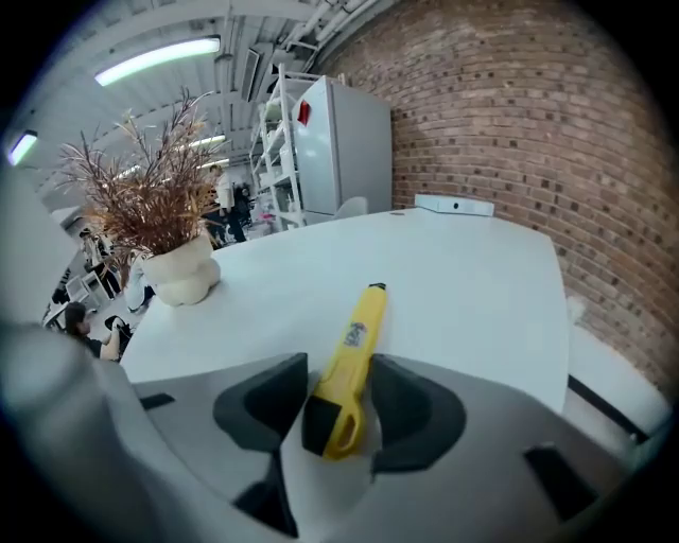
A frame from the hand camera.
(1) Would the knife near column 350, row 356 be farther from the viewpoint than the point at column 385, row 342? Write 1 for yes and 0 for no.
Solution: 0
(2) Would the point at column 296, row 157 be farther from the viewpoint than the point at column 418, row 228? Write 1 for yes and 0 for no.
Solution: 1
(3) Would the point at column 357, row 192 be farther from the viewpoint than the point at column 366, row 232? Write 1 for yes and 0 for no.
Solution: 1
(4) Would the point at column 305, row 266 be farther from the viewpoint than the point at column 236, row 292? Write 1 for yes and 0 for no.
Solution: 1
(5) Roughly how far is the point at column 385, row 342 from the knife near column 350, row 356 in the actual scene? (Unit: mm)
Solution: The point at column 385, row 342 and the knife near column 350, row 356 are 45 mm apart.
